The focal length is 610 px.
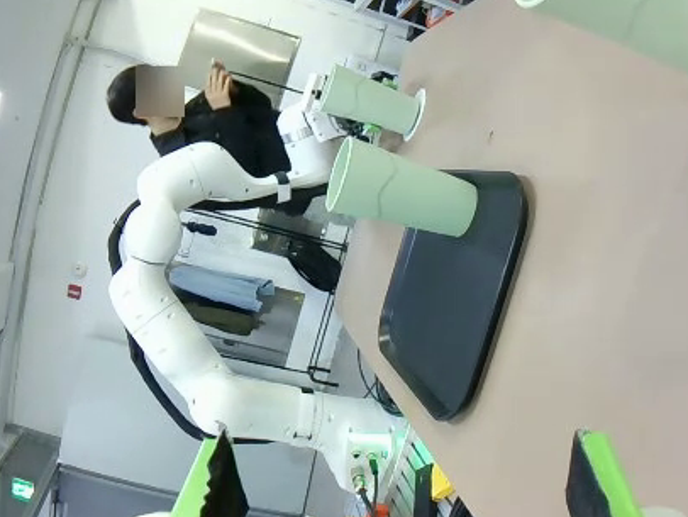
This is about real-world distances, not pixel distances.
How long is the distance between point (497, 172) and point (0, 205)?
11.991 feet

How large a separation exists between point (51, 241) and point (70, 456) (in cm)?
165.6

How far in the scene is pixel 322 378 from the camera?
15.251 feet

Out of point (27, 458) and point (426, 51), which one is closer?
point (426, 51)

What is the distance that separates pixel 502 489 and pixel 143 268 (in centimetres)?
81.0

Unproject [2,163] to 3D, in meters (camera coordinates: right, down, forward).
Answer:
(-2.076, -0.583, 3.313)

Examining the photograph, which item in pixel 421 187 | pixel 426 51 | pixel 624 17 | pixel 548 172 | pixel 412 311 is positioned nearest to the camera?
pixel 624 17

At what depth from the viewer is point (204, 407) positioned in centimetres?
102.1

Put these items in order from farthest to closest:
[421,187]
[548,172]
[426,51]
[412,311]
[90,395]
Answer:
[90,395] → [426,51] → [412,311] → [421,187] → [548,172]

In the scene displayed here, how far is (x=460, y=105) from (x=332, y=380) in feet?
12.69

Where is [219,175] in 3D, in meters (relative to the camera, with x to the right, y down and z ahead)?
(-0.244, -0.162, 1.177)

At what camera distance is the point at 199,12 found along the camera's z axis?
4.09 m

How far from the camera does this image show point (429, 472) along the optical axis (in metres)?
0.93

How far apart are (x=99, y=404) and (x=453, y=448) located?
4.34m

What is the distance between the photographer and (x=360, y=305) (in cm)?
107.7

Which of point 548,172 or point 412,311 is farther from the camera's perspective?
point 412,311

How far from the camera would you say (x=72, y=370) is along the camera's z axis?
170.21 inches

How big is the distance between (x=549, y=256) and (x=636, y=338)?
0.15 meters

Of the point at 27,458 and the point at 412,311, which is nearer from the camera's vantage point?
the point at 412,311

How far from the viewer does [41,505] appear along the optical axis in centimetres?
413.8

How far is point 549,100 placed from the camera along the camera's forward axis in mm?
573

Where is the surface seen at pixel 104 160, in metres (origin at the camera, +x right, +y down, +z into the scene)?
(-1.710, -0.702, 4.124)

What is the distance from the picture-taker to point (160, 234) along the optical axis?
1.10 metres
